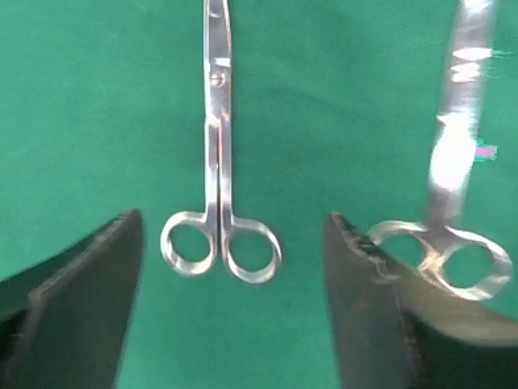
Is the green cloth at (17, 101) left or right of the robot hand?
left
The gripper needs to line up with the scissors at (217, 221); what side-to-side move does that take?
10 mm to the left
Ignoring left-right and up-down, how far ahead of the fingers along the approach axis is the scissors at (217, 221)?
44 mm
